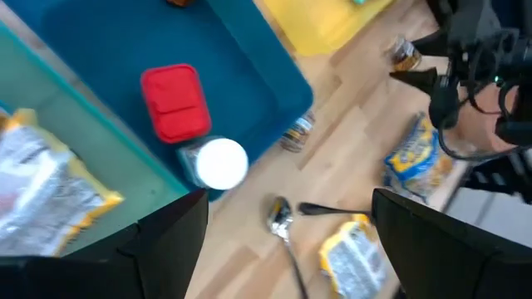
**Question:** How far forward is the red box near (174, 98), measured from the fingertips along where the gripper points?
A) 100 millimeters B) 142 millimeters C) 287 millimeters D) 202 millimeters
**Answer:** B

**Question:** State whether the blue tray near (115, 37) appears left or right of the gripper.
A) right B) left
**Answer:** B

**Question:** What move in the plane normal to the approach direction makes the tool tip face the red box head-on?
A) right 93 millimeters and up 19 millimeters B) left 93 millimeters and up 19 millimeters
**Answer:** B

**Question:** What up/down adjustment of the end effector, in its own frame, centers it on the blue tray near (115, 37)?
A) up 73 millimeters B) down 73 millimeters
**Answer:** A

